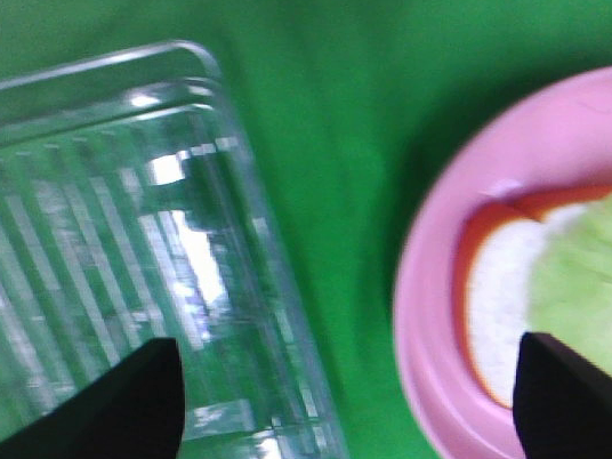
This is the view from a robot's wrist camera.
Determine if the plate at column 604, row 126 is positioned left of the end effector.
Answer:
no
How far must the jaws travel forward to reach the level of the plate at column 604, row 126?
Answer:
14.3 cm or so.
